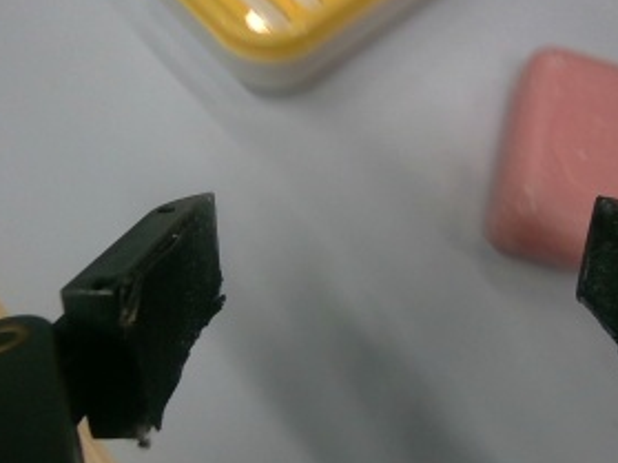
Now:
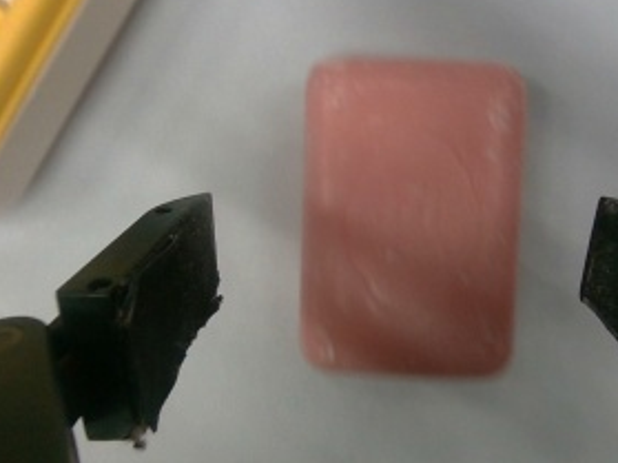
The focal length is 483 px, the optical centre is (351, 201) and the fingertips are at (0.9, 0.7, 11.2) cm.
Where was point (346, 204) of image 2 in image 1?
[553, 121]
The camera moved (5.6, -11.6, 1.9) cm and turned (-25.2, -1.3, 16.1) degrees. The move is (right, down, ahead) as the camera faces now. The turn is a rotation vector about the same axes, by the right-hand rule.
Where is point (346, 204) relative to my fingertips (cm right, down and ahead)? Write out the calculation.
Match in image 1: (553, 121)
Lens distortion: small
Corrected for the turn = (553, 121) rotated by (25.2, 1.3, -16.1) degrees = (543, -207)
Shift in y = -207 - 204 = -411 px
Pixels from centre = -207 - 201 = -408 px
Depth = (focal length * move down - pixels from centre * move ahead) / shift = (483 * (-11.6) - (-408) * 1.9) / (-411) = (-5602.8 - (-775.2)) / (-411) = -4827.6 / (-411) = 11.7 cm
Right of the camera = (x - centre x) * depth / focal length = (346 - 351) * 11.7 / 483 = -0.1 cm
Down from the camera = (y - centre y) * depth / focal length = (204 - 201) * 11.7 / 483 = 0.1 cm
Offset = (right, down, depth) - fingertips = (-0.1, 0.1, 11.7) - (0.9, 0.7, 11.2) = (-1.0, -0.6, 0.5) cm
If I closed now, would that point be between the fingertips? maybe
